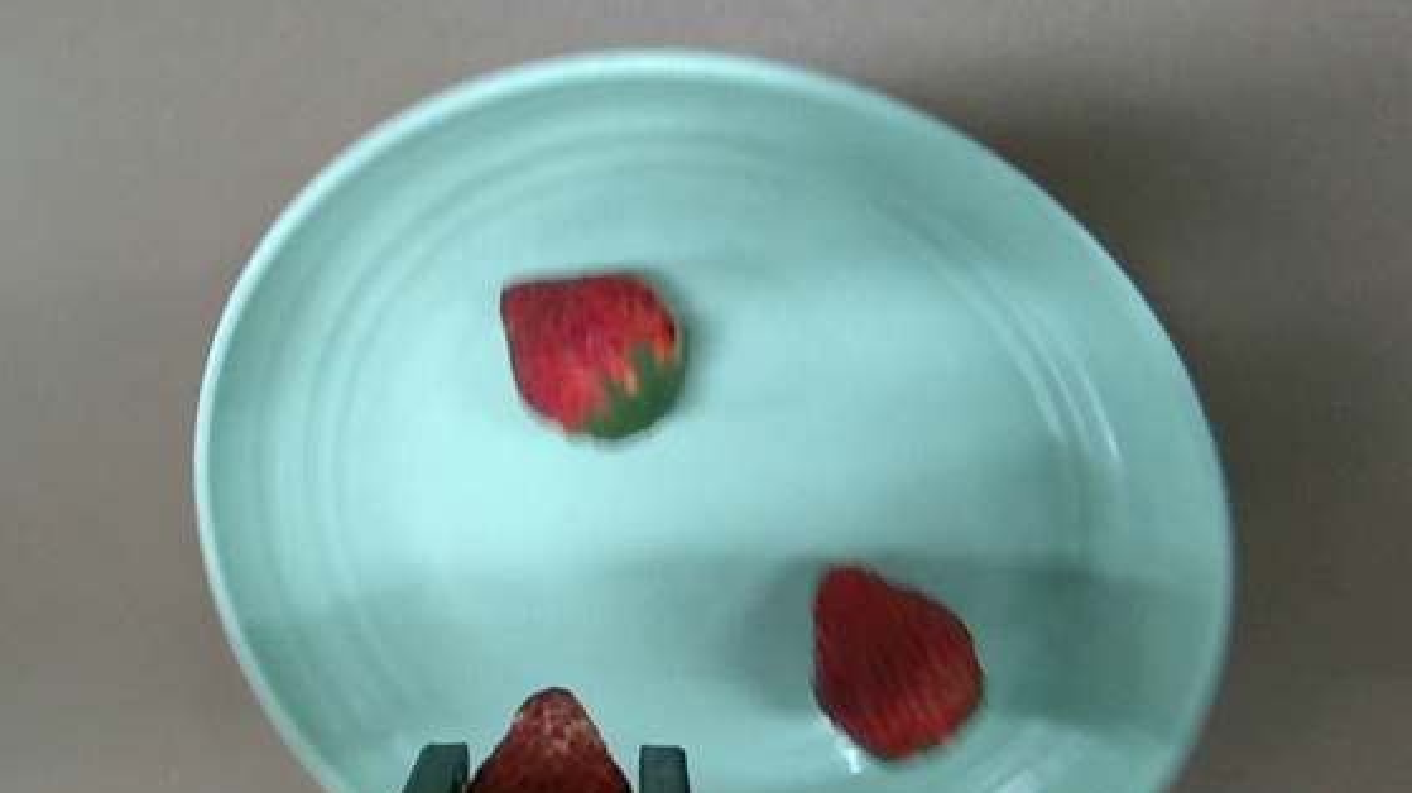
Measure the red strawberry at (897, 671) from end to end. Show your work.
True size ~ 3.2 cm
Endpoints: (897, 587), (897, 758)
Apparent size = 758 - 587 = 171 px
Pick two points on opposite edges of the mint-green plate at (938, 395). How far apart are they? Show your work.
True size ~ 18.6 cm
Endpoints: (206, 381), (1228, 563)
Apparent size = sqrt((1228 - 206)**2 + (563 - 381)**2) = 1038 px
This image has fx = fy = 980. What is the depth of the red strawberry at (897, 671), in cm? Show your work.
Depth = focal length * true size / apparent size = 980 * 3.2 / 171 = 18.3 cm
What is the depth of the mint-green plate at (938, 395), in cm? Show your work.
Depth = focal length * true size / apparent size = 980 * 18.6 / 1038 = 17.6 cm
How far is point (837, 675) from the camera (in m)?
0.191
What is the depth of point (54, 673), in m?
0.273
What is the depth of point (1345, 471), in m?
0.175
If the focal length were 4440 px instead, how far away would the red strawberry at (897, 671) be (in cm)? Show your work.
Depth = focal length * true size / apparent size = 4440 * 3.2 / 171 = 83.1 cm
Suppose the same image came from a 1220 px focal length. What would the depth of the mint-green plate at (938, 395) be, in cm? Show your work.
Depth = focal length * true size / apparent size = 1220 * 18.6 / 1038 = 21.9 cm
